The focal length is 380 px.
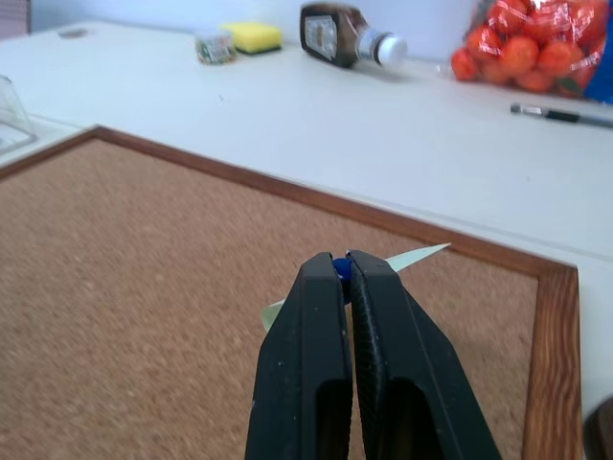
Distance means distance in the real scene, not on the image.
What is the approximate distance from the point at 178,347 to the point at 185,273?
0.046 metres

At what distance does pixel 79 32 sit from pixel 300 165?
69.9cm

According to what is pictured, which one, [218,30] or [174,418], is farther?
[218,30]

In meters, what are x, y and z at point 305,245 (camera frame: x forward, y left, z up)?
(0.218, -0.001, -0.008)

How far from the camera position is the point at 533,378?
15.1 centimetres

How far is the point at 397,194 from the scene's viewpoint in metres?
0.280

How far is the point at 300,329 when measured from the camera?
0.225 feet

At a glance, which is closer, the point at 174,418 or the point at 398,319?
the point at 398,319

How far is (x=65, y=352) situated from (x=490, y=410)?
177 millimetres

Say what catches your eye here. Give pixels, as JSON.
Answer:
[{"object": "small blue pushpin", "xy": [340, 267]}]

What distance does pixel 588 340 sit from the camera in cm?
18.1

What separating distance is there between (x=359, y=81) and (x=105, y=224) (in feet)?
1.218

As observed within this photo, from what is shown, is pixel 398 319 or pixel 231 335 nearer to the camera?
pixel 398 319

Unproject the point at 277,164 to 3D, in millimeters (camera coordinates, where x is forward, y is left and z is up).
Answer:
(313, 21, 56)

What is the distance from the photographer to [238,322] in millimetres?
176

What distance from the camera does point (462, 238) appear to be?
0.220 m

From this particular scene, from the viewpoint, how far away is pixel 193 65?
0.545 meters

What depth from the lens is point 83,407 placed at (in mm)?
143
